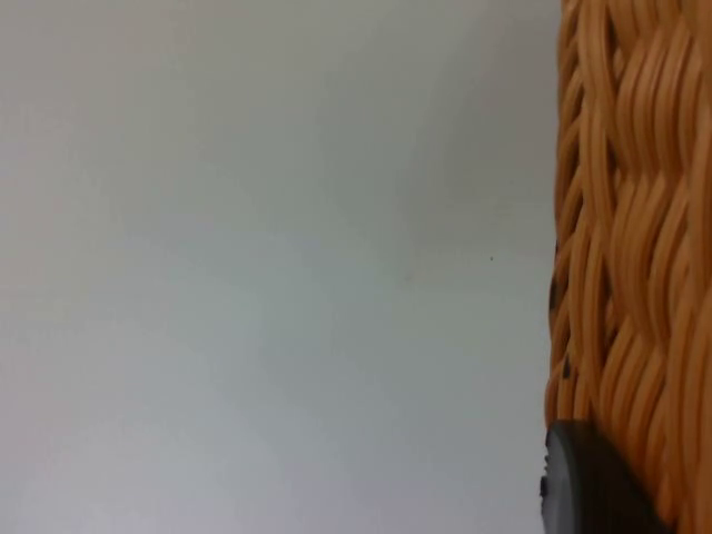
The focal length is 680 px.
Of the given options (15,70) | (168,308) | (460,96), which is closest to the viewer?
(15,70)

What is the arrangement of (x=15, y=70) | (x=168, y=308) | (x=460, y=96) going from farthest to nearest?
(x=460, y=96) → (x=168, y=308) → (x=15, y=70)

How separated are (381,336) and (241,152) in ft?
0.346

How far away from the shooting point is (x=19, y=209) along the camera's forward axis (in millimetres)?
246

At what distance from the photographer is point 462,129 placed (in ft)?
1.099

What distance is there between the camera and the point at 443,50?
32.6cm

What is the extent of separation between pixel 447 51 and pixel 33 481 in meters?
0.256

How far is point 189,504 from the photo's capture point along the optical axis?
0.283m

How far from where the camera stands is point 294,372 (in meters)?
0.301

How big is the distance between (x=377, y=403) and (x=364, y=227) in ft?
0.273

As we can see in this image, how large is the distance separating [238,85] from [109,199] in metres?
0.070

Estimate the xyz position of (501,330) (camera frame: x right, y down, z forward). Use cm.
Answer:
(7.3, 2.7, 35.5)

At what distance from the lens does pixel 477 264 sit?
1.131ft

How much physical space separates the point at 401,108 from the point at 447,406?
0.483 ft

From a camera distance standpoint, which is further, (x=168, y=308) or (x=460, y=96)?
(x=460, y=96)

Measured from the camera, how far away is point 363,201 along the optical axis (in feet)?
1.022

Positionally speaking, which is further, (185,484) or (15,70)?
(185,484)

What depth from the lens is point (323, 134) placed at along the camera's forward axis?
300mm

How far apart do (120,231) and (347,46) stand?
12.7 cm

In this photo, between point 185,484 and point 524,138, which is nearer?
point 185,484

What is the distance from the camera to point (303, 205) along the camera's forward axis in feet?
0.977

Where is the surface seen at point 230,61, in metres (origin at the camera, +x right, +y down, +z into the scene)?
(-0.052, -0.089, 0.279)

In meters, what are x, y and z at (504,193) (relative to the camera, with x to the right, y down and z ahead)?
(0.074, -0.045, 0.350)
